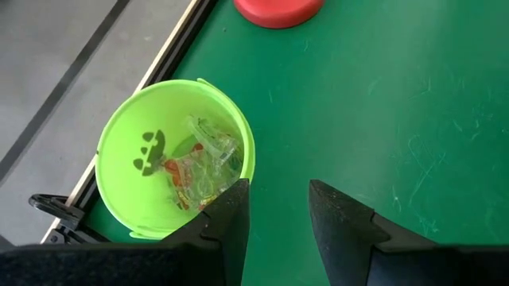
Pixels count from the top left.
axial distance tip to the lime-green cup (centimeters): 18.5
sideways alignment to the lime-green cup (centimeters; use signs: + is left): +13.8
